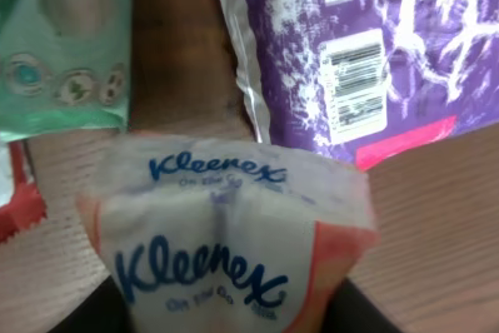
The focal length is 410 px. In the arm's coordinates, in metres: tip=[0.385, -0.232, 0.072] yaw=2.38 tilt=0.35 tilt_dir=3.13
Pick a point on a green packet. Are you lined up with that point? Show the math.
Green packet: pixel (25, 66)
Spot straight below the gripper: (172, 158)
Error right in the picture ~ -0.045 m
Error up in the picture ~ 0.043 m
Picture right, in the arm's axes = (cos(yaw), sin(yaw)) = (cos(2.38), sin(2.38)) = (-0.724, 0.690)
Picture up, in the arm's axes = (-sin(yaw), cos(yaw)) = (-0.690, -0.724)
Move = error right * picture right + error up * picture up = -0.045 * (-0.724, 0.690) + 0.043 * (-0.690, -0.724) = (0.003, -0.062) m
Goal = tip + move = (0.385, -0.232) + (0.003, -0.062) = (0.388, -0.294) m
Distance to move = sqrt(0.003**2 + (-0.062)**2) = 0.062 m
Lined up (within 0.02 m)? 0.062 >= 0.02, so no
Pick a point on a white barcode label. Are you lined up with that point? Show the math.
White barcode label: pixel (353, 54)
Spot straight below the gripper: (172, 158)
Error right in the picture ~ 0.045 m
Error up in the picture ~ 0.047 m
Picture right, in the arm's axes = (cos(yaw), sin(yaw)) = (cos(2.38), sin(2.38)) = (-0.724, 0.690)
Picture up, in the arm's axes = (-sin(yaw), cos(yaw)) = (-0.690, -0.724)
Move = error right * picture right + error up * picture up = 0.045 * (-0.724, 0.690) + 0.047 * (-0.690, -0.724) = (-0.065, -0.003) m
Goal = tip + move = (0.385, -0.232) + (-0.065, -0.003) = (0.320, -0.235) m
Distance to move = sqrt((-0.065)**2 + (-0.003)**2) = 0.065 m
Lined up (within 0.02 m)? 0.065 >= 0.02, so no
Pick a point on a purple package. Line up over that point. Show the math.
Purple package: pixel (414, 1)
Spot straight below the gripper: (172, 158)
Error right in the picture ~ 0.059 m
Error up in the picture ~ 0.062 m
Picture right, in the arm's axes = (cos(yaw), sin(yaw)) = (cos(2.38), sin(2.38)) = (-0.724, 0.690)
Picture up, in the arm's axes = (-sin(yaw), cos(yaw)) = (-0.690, -0.724)
Move = error right * picture right + error up * picture up = 0.059 * (-0.724, 0.690) + 0.062 * (-0.690, -0.724) = (-0.085, -0.004) m
Goal = tip + move = (0.385, -0.232) + (-0.085, -0.004) = (0.300, -0.236) m
Distance to move = sqrt((-0.085)**2 + (-0.004)**2) = 0.085 m
Lined up before the move (within 0.02 m)? 0.085 >= 0.02, so no
